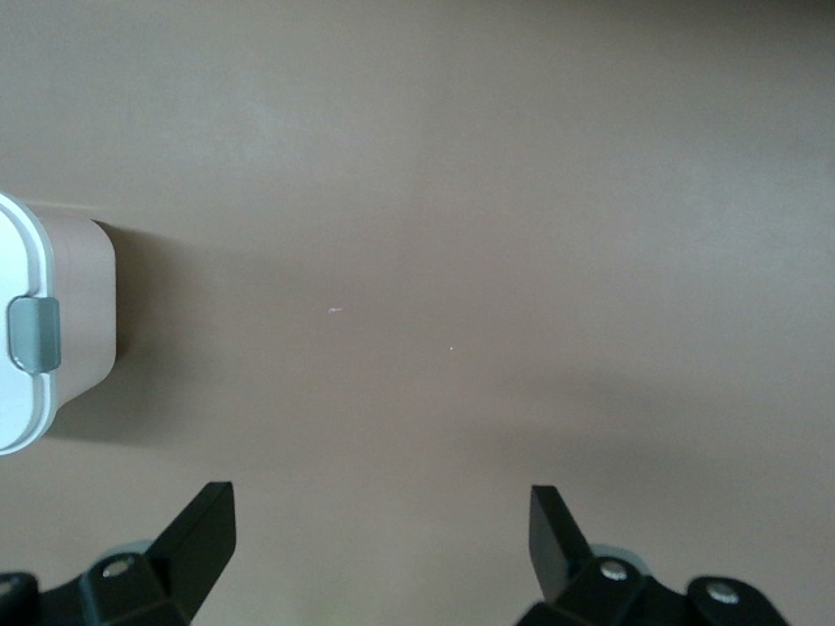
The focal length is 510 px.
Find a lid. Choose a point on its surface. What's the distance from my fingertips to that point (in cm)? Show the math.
Where the fingertips would meet: pixel (387, 498), depth ≈ 16.4 cm
Lid: pixel (30, 320), depth ≈ 41.8 cm
Ahead = object depth - fingertip depth = 41.8 - 16.4 = 25.4 cm
Right of the fingertips ≈ -31.5 cm
Down from the fingertips ≈ -5.5 cm
Distance = √(ahead² + right² + down²) = √(25.4² + (-31.5)² + (-5.5)²) = 40.8 cm
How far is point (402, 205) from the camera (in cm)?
55.1
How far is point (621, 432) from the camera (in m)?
0.59
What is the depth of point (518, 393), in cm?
58.2
